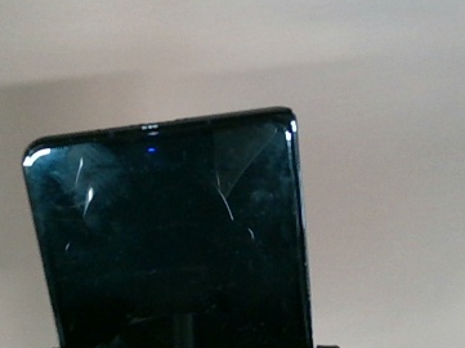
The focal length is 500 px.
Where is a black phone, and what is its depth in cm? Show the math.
Pixel: (170, 223)
Endpoints: (54, 311), (308, 291)
Span in pixels = sqrt((308 - 54)^2 + (311 - 291)^2) = 255 px
Actual span: about 6.8 cm
Distance from the camera = focal length * actual span / span in pixels = 500 * 6.8 / 255 = 13.3 cm
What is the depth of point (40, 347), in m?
0.275
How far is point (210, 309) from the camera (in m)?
0.134
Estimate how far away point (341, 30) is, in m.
0.254
